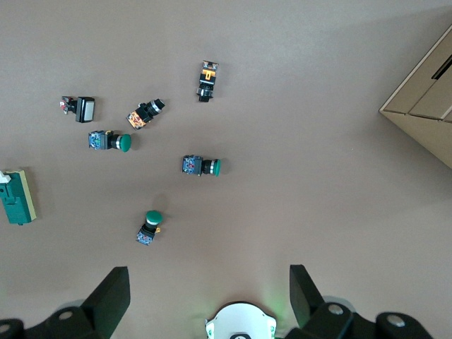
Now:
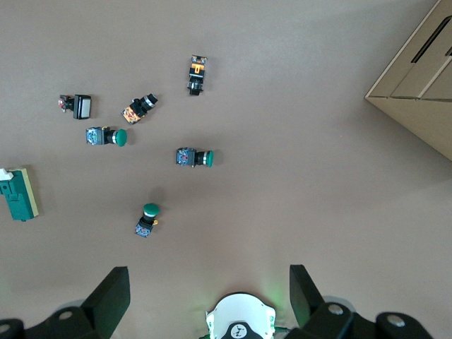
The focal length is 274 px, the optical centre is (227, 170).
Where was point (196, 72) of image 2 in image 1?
[207, 78]
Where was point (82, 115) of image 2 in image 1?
[85, 118]
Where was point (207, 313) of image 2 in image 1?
[207, 322]
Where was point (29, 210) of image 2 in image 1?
[26, 213]
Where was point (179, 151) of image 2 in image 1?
[185, 159]
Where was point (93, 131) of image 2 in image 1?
[96, 135]
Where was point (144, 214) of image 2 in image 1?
[146, 221]
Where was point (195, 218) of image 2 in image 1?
[199, 227]
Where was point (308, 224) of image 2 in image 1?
[314, 236]
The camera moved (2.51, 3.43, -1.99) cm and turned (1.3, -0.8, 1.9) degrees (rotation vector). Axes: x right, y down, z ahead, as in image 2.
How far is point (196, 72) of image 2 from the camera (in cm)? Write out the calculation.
Same point in image 1: (207, 78)
Lens distortion: small
Corrected for the turn = (207, 78) rotated by (-1.3, 0.8, -1.9) degrees = (208, 86)
Disparity in y = 86 - 72 = 14 px
Pixels from centre = 86 - 170 = -84 px
Depth = (focal length * move down - pixels from centre * move ahead) / disparity = (274 * 3.43 - (-84) * (-1.99)) / 14 = (939.82 - 167.16) / 14 = 772.66 / 14 = 55.2 cm
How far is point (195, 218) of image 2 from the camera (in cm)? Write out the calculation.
Same point in image 1: (199, 227)
Lens distortion: small
Corrected for the turn = (199, 227) rotated by (-1.3, 0.8, -1.9) degrees = (205, 234)
Disparity in y = 234 - 218 = 16 px
Pixels from centre = 234 - 170 = 64 px
Depth = (focal length * move down - pixels from centre * move ahead) / disparity = (274 * 3.43 - 64 * (-1.99)) / 16 = (939.82 - (-127.36)) / 16 = 1067.18 / 16 = 66.7 cm
